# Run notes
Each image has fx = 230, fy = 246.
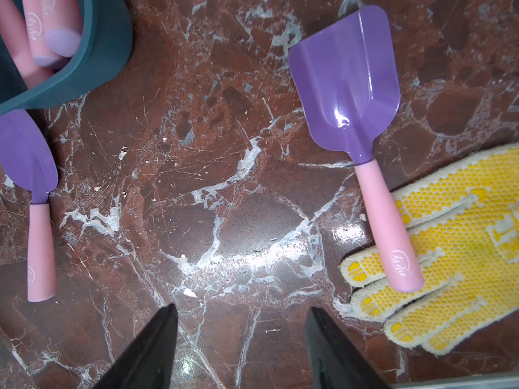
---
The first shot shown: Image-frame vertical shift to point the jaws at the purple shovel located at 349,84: Up.
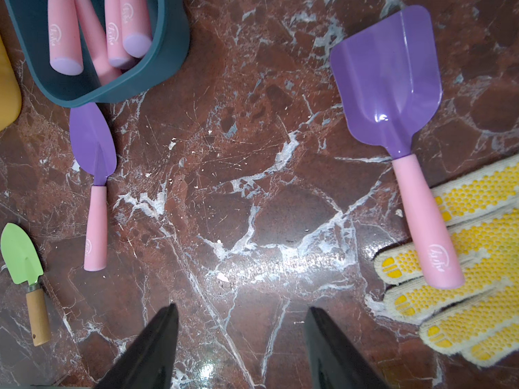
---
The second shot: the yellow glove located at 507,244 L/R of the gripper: Right.
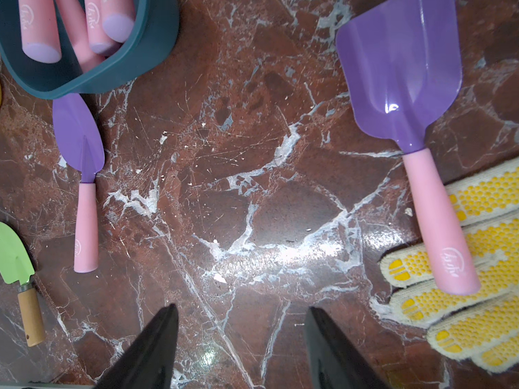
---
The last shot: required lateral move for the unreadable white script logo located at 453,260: Right.
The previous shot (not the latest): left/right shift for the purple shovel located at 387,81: 11.9 centimeters to the right.
